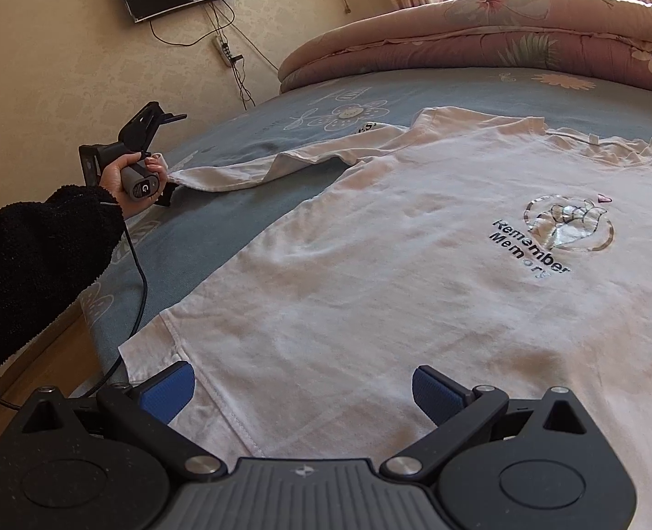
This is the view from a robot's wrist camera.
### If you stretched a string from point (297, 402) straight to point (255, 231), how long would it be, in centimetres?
21.2

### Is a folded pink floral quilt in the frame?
yes

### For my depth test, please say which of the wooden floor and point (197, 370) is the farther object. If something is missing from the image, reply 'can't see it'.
wooden floor

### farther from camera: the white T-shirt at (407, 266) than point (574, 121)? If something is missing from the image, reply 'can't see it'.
no

